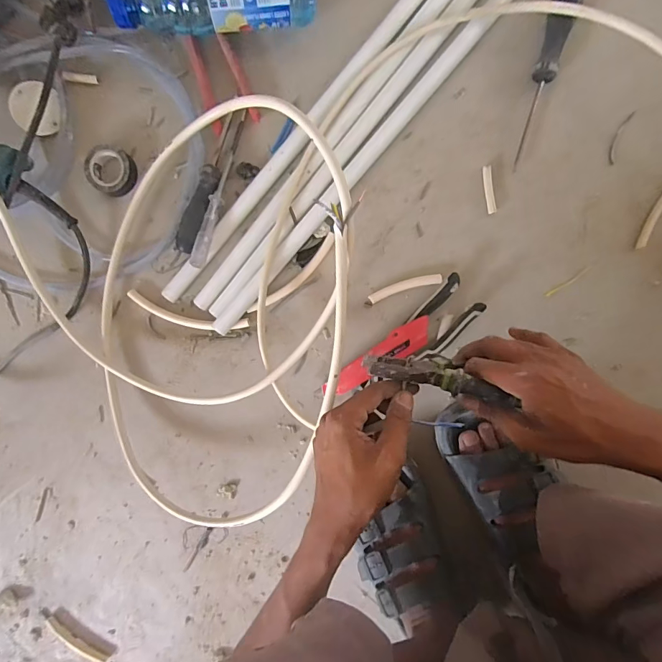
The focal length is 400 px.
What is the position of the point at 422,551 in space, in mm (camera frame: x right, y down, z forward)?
(102, 249, 437)

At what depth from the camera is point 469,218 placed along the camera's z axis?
48.5 centimetres

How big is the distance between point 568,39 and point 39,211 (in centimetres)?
63.1

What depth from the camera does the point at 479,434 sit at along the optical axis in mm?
460

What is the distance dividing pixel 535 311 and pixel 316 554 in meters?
0.364

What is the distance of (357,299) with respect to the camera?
492 millimetres

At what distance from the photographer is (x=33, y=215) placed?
1.623 feet

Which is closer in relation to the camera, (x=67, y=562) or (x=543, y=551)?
(x=543, y=551)

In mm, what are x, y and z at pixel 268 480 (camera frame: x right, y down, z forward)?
(-82, 196, 509)

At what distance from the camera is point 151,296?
1.688 ft

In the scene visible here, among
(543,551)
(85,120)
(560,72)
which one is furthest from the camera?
(85,120)

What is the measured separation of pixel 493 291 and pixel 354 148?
23.2 cm

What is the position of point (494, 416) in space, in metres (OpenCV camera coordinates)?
(0.140, 0.075, 0.345)

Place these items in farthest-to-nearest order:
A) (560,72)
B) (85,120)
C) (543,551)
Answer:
(85,120) → (560,72) → (543,551)

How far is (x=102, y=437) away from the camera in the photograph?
0.527 metres

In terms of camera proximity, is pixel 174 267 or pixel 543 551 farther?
pixel 174 267

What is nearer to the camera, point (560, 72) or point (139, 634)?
point (560, 72)

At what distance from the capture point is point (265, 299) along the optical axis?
471 millimetres

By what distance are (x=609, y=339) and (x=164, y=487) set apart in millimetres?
578

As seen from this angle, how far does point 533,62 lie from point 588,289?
0.841 ft

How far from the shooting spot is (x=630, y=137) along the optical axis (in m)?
0.467

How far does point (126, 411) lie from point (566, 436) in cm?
48.9

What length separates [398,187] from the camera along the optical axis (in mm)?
492
